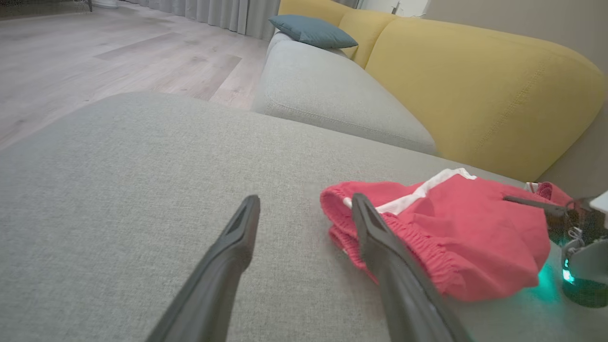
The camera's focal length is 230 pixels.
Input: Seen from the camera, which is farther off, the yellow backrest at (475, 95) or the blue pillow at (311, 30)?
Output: the blue pillow
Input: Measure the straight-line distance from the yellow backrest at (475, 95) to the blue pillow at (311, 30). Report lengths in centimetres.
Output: 118.9 cm
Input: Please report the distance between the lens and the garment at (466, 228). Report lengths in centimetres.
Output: 20.2 cm
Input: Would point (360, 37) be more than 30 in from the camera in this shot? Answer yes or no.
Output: yes
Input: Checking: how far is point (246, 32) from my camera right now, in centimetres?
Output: 332.5 cm
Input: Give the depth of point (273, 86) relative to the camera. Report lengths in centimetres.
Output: 67.3 cm
